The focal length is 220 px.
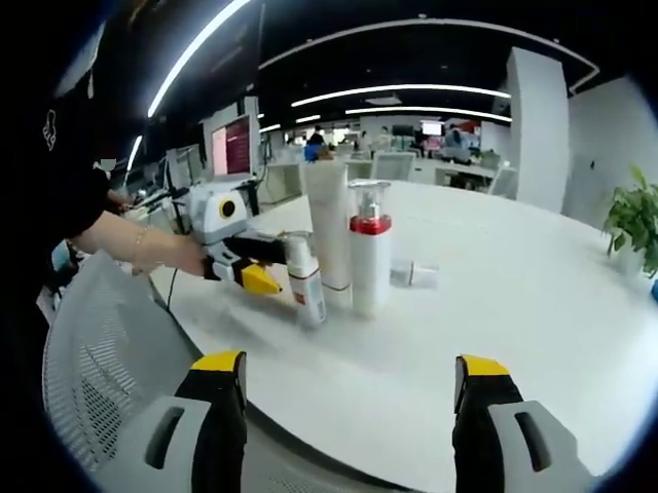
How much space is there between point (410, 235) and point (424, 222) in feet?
0.36

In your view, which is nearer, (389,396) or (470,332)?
(389,396)

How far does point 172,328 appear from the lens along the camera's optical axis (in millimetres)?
259

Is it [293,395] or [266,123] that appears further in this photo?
[266,123]

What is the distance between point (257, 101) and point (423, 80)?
3836 mm

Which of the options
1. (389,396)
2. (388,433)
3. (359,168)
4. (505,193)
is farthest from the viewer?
(359,168)

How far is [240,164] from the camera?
692mm

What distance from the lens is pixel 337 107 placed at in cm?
494.4

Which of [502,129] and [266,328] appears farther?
[502,129]

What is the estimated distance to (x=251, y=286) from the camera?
218mm

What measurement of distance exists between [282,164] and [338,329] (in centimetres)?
354.3

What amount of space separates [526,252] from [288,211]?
73.9 cm

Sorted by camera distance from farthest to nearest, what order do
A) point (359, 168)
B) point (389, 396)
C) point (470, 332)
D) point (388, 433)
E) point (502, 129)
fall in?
point (502, 129) > point (359, 168) > point (470, 332) > point (389, 396) > point (388, 433)

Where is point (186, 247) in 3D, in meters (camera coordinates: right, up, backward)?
(-0.226, 0.014, -0.256)

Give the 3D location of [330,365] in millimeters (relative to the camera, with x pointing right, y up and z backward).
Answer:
(-13, -118, -215)

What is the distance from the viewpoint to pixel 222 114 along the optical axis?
350.4 cm

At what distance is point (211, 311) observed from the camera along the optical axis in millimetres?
293

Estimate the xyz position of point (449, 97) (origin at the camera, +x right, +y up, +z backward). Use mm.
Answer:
(2741, 4101, -3926)

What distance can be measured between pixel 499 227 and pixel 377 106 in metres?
6.03

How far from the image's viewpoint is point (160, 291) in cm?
34.3

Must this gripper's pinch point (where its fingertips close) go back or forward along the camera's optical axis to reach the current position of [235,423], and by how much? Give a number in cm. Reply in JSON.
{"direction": "back", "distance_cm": 7.0}

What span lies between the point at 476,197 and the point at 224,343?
105.1 centimetres

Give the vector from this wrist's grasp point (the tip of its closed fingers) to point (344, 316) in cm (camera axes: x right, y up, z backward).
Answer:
(-0.8, -2.4, -15.3)

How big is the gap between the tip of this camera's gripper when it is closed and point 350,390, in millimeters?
97

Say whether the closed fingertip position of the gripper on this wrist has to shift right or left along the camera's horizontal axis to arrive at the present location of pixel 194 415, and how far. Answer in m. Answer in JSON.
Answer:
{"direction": "left", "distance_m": 0.065}

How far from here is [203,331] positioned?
0.840 feet

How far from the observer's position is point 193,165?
396.8 centimetres
